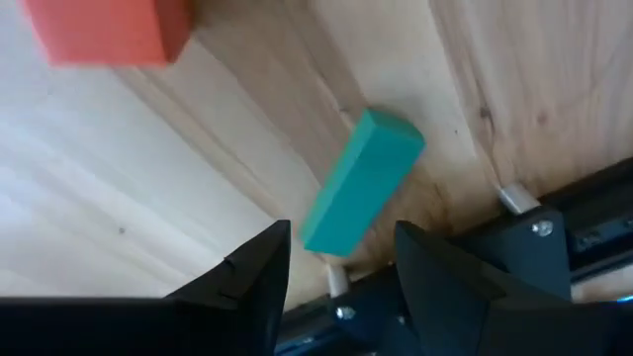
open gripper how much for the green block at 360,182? The green block at 360,182 has a width of 2.7 centimetres.
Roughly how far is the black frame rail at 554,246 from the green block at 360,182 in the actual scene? Measured in 3D, the distance from the black frame rail to the green block at 360,182 is 11.0 centimetres.
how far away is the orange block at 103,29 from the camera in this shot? By my estimate, the orange block at 103,29 is 6.9 centimetres from the camera.
